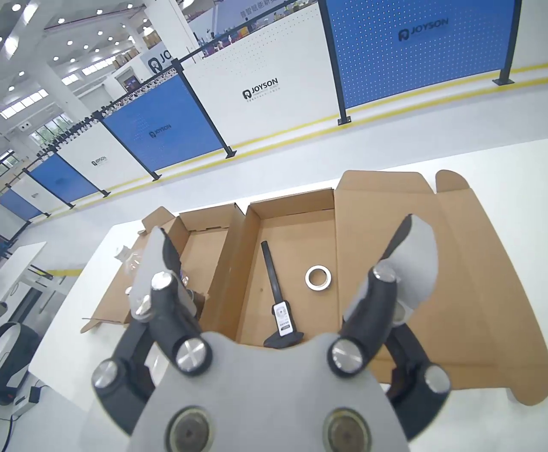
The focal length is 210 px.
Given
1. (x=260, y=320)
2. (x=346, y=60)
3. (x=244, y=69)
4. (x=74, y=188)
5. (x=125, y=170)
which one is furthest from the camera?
(x=74, y=188)

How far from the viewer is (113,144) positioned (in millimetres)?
2966

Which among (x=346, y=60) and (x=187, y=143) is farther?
(x=187, y=143)

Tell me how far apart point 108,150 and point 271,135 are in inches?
103.31

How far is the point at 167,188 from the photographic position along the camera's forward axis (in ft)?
9.540

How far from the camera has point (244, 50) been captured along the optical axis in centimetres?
186.7

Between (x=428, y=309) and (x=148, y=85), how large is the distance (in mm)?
3121

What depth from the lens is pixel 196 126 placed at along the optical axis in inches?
100.69

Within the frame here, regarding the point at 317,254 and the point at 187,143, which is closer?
the point at 317,254

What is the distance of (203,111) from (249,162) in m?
0.821

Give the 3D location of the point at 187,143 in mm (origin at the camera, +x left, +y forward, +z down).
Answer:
(1179, 2785, -1019)

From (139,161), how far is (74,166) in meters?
1.474

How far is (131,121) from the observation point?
101.62 inches

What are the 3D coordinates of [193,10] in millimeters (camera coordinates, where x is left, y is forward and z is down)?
(1125, 2659, -2885)

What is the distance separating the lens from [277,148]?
239.8cm

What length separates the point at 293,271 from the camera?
434 millimetres

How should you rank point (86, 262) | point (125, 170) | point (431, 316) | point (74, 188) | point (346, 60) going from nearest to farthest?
point (431, 316)
point (346, 60)
point (86, 262)
point (125, 170)
point (74, 188)

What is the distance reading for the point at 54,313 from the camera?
201.0 cm

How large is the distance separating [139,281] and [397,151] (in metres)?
1.977

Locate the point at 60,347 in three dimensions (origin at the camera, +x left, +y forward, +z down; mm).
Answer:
(664, 569, 405)

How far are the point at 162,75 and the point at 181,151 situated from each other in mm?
958

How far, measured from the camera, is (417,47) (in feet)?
5.416

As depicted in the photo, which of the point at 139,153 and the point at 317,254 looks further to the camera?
the point at 139,153
